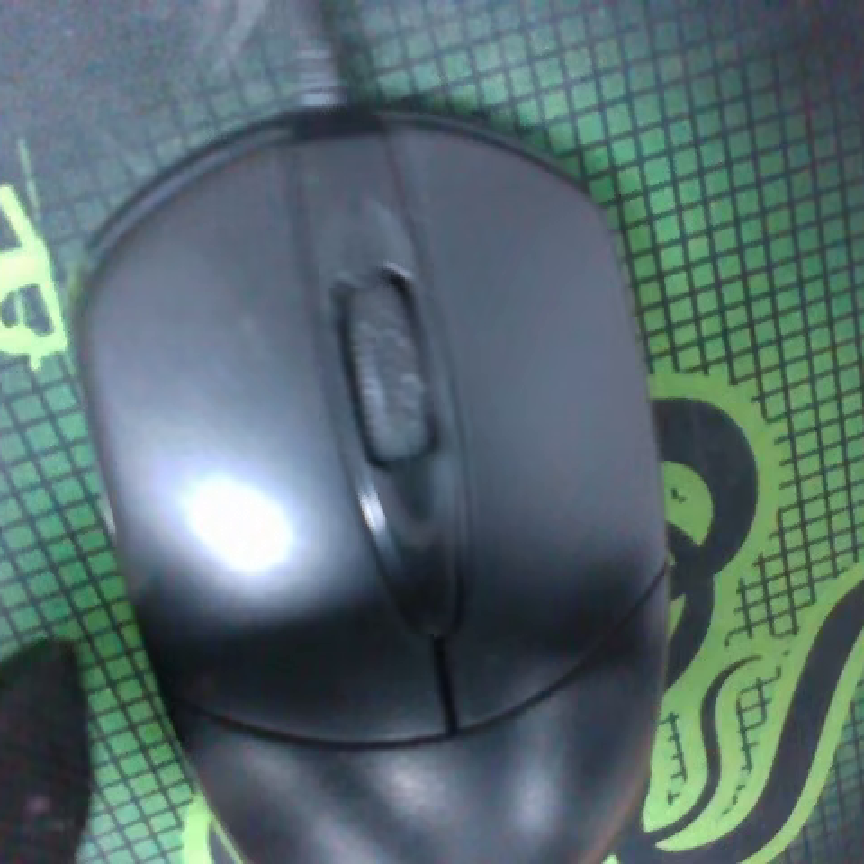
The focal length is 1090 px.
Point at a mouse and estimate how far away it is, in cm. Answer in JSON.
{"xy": [364, 368], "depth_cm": 10.6}
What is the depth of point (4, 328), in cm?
12.1
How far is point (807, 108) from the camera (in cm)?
13.6
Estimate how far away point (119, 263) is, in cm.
10.6
